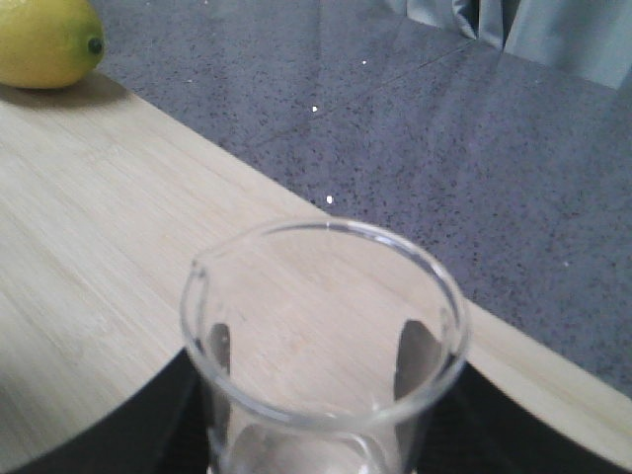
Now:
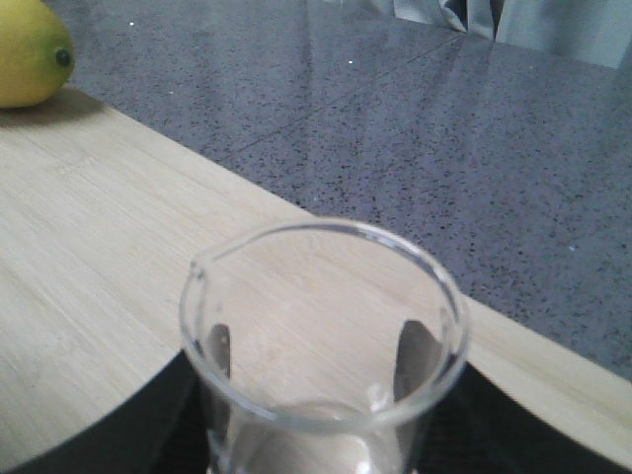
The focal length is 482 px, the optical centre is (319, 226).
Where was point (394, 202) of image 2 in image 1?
[404, 208]
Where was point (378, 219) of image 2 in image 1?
[388, 223]
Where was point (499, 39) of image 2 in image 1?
[507, 50]
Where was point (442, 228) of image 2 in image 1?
[448, 236]
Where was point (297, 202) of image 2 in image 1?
[313, 202]
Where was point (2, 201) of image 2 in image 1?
[35, 183]
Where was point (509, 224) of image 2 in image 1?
[509, 237]
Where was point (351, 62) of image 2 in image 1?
[364, 63]
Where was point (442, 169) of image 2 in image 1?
[449, 178]
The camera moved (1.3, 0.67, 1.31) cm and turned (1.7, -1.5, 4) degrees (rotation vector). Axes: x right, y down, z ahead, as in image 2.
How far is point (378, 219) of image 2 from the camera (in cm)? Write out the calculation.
In image 1: (388, 223)
Lens distortion: small
With the camera's turn undone = (388, 223) rotated by (-1.7, 1.5, -4) degrees = (401, 232)
Disparity in x = 401 - 378 = 23 px
Pixels from centre = 401 - 319 = 82 px
Depth = (focal length * move right - pixels from centre * move ahead) / disparity = (482 * 1.3 - 82 * 1.31) / 23 = (626.6 - 107.42) / 23 = 519.18 / 23 = 22.6 cm
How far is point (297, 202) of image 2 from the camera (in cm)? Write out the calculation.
In image 1: (313, 202)
Lens distortion: small
With the camera's turn undone = (313, 202) rotated by (-1.7, 1.5, -4) degrees = (324, 216)
Disparity in x = 324 - 297 = 27 px
Pixels from centre = 324 - 319 = 5 px
Depth = (focal length * move right - pixels from centre * move ahead) / disparity = (482 * 1.3 - 5 * 1.31) / 27 = (626.6 - 6.55) / 27 = 620.05 / 27 = 23.0 cm
